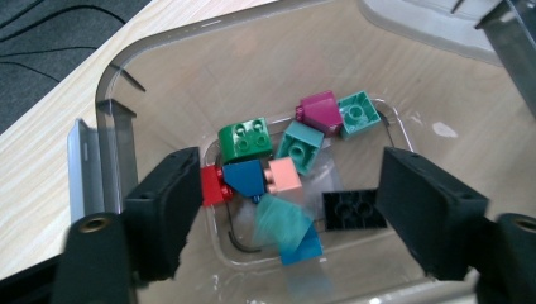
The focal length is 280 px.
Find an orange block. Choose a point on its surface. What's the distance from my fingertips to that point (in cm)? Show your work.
Where the fingertips would meet: at (291, 170), depth ≈ 11.4 cm
Orange block: at (283, 186), depth ≈ 22.5 cm
Ahead = object depth - fingertip depth = 22.5 - 11.4 = 11.1 cm
Right of the fingertips ≈ 0.4 cm
Down from the fingertips ≈ 2.1 cm
Distance = √(ahead² + right² + down²) = √(11.1² + 0.4² + 2.1²) = 11.3 cm
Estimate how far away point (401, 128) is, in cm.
26.5
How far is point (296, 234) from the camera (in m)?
0.207
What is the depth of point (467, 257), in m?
0.068
